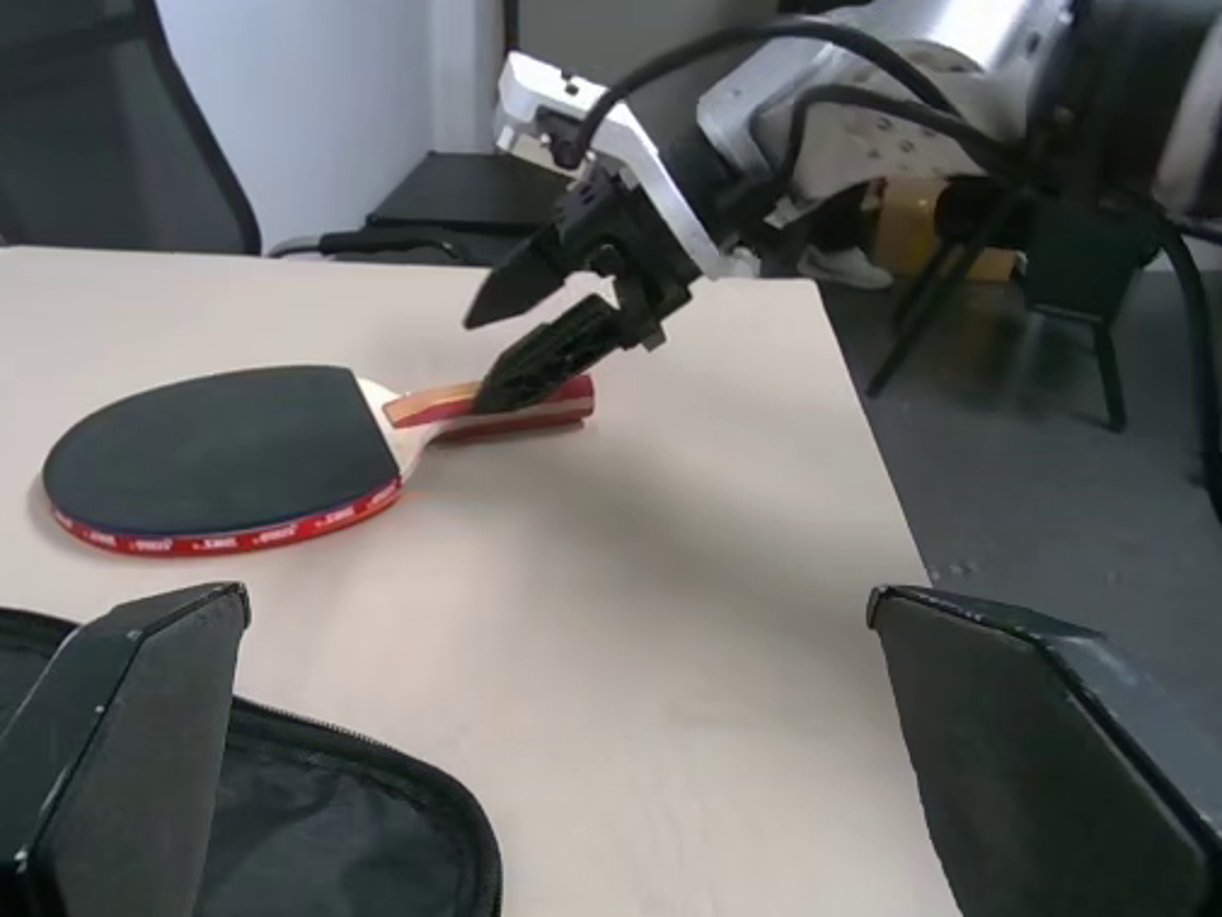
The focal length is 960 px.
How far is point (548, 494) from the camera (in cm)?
40.9
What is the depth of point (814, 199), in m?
0.350
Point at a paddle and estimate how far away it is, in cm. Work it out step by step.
Pixel: (221, 456)
Edges: (46, 489), (592, 411)
Span in the image = √((592 - 46)² + (489 - 411)²) = 552 px
Real span ≈ 24.7 cm
Distance from the camera = focal length · real span / span in the image = 960 · 24.7 / 552 = 43.0 cm
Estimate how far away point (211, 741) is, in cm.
9.2
